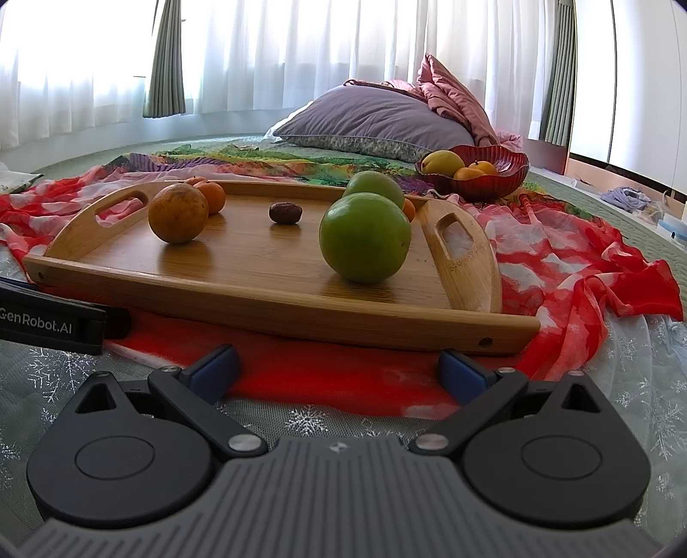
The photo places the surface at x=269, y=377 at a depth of 14 cm.
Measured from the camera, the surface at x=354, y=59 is 137 cm away.
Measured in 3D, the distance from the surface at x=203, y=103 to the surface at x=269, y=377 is 189 cm.
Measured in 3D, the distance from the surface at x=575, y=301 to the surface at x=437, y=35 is 168 cm.
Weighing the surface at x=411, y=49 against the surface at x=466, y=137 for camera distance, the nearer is the surface at x=466, y=137.
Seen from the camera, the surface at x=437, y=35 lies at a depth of 126 cm.
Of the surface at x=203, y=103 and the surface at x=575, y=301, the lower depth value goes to the surface at x=575, y=301.
